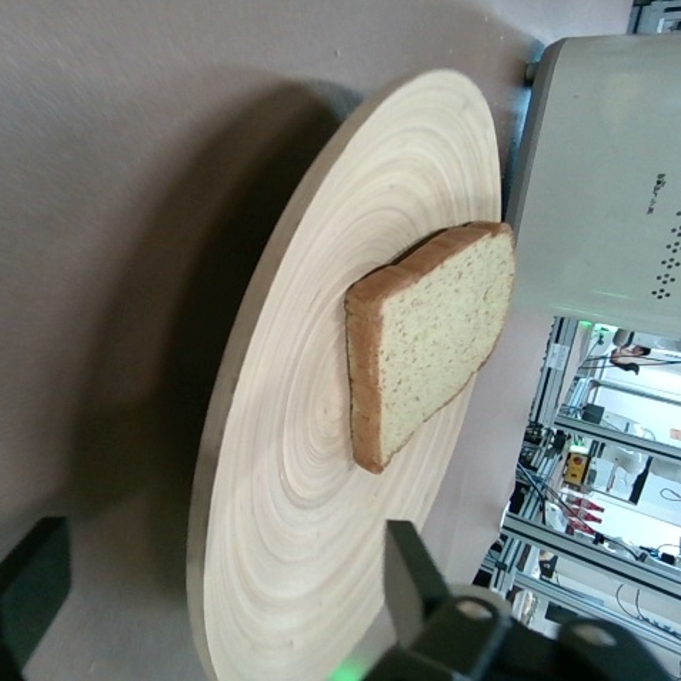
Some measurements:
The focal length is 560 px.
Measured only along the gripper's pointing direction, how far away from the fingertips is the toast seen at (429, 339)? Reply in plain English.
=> Along the gripper's pointing direction, the toast seen at (429, 339) lies ahead of the fingertips by 0.124 meters.
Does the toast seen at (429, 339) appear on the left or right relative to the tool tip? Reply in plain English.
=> From the hand's current position, the toast seen at (429, 339) is to the right.
